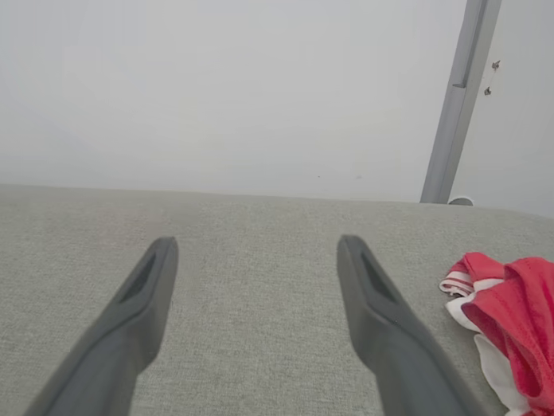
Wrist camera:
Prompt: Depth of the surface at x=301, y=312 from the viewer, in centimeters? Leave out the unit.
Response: 29

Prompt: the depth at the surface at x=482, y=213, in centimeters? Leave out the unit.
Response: 44

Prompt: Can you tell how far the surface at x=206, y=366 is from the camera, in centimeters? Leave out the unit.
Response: 25

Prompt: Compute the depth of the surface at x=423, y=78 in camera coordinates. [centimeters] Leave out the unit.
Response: 57

